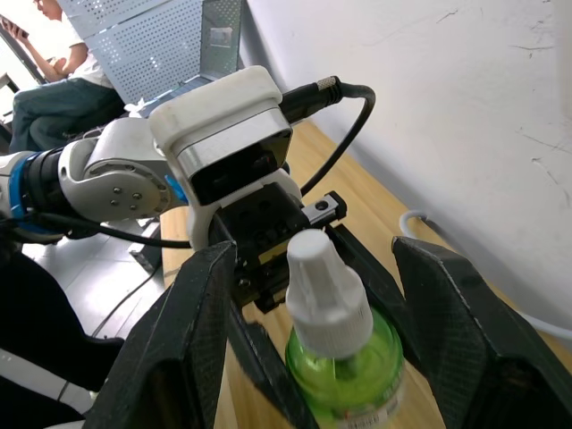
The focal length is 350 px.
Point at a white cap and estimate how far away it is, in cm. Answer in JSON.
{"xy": [326, 299], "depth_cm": 9.9}
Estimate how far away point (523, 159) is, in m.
0.232
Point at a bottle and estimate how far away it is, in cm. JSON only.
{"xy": [344, 352], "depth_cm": 10.7}
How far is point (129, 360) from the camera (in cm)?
6.1
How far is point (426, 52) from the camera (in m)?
0.275
